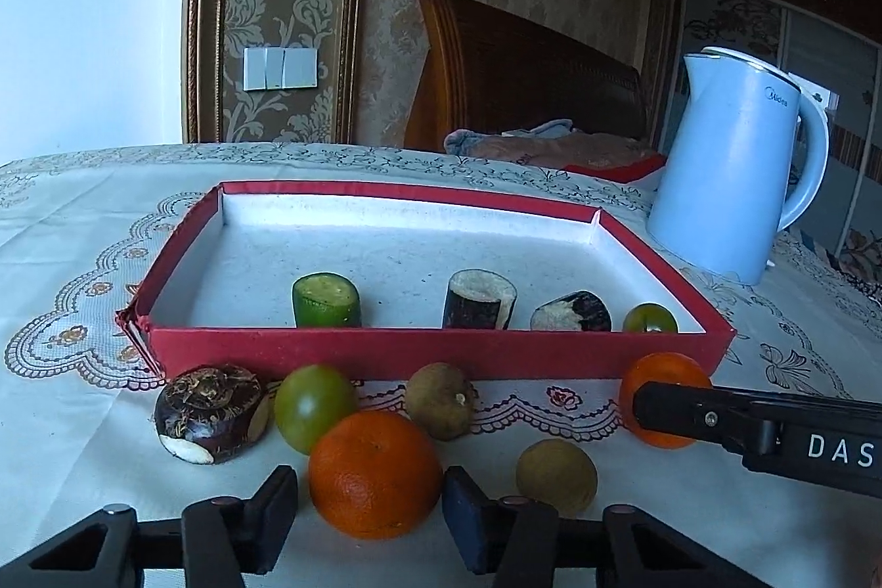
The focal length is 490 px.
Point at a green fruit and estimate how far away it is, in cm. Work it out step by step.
Pixel: (314, 397)
Endpoints: (280, 430), (342, 375)
Span in the image = √((342 − 280)² + (430 − 375)²) = 83 px
Physical span ≈ 3.0 cm
Distance from the camera = focal length × physical span ÷ span in the image = 490 × 3.0 ÷ 83 = 17.7 cm
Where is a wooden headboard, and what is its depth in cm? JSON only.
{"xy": [497, 71], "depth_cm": 121.4}
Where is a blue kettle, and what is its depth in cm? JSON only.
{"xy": [720, 207], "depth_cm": 37.6}
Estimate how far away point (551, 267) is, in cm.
34.0
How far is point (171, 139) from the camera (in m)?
0.815
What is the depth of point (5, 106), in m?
0.596
